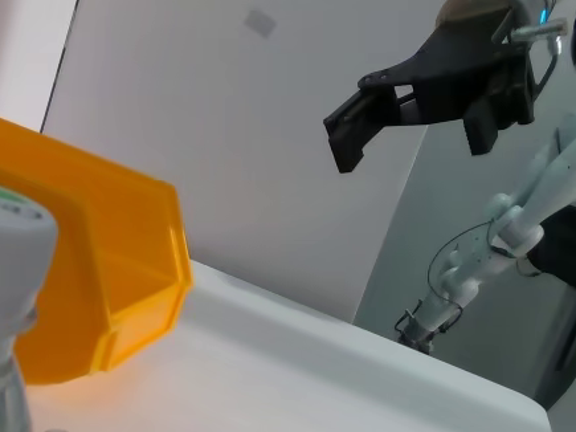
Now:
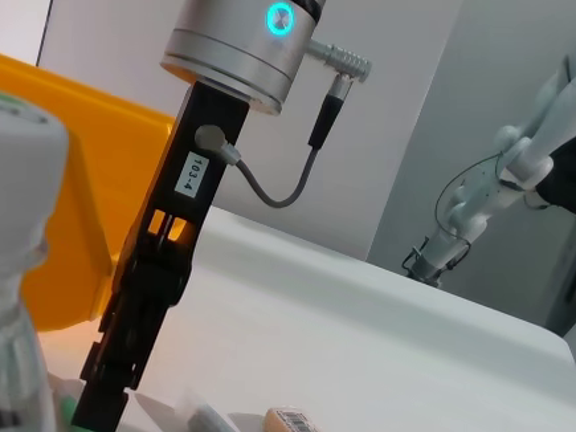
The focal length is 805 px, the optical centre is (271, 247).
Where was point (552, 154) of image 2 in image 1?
[543, 223]
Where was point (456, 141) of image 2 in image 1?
[450, 206]
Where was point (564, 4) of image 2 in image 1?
[556, 79]
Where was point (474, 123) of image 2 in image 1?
[468, 190]
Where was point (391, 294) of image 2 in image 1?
[373, 357]
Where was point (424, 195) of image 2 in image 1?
[418, 258]
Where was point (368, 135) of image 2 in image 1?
[357, 202]
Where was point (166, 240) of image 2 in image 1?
moved
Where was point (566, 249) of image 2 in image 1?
[557, 317]
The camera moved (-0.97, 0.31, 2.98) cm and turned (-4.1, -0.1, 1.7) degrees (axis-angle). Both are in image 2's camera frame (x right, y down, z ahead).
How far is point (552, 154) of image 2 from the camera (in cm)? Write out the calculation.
Same point in image 1: (543, 223)
Lens distortion: small
Corrected for the turn = (543, 223) rotated by (4.1, 0.1, -1.7) degrees = (544, 157)
Disparity in x = 544 - 552 = -8 px, too small to triangulate
Depth by eye ≈ 195.1 cm
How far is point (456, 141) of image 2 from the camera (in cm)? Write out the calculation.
Same point in image 1: (450, 206)
Lens distortion: small
Corrected for the turn = (450, 206) rotated by (4.1, 0.1, -1.7) degrees = (450, 143)
Disparity in x = 450 - 456 = -6 px, too small to triangulate
Depth by eye ≈ 230.6 cm
